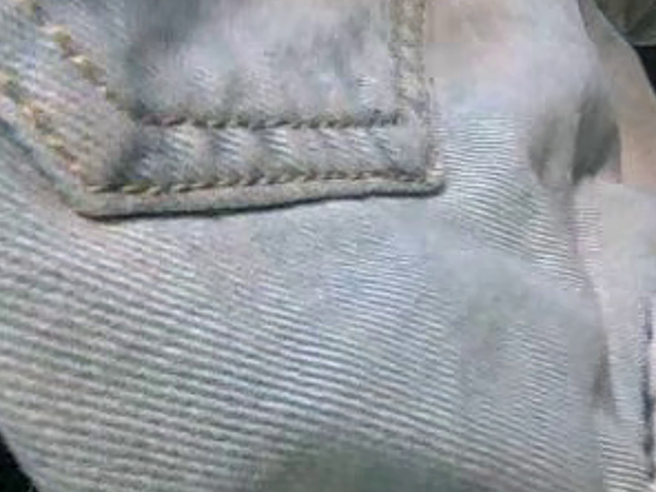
What's the distance between the point at <495, 129> and the point at <147, 21>, in centimetres? Just the number. 5.2
How far away from the viewer does the point at <419, 103> sit, in centimetres? Just the number. 10.7
I need to know: is the point at <495, 129> over 20 centimetres from the camera? No
Estimate the distance between the camera and the point at <147, 21>. Give it in centimetres. Just the number. 8.0
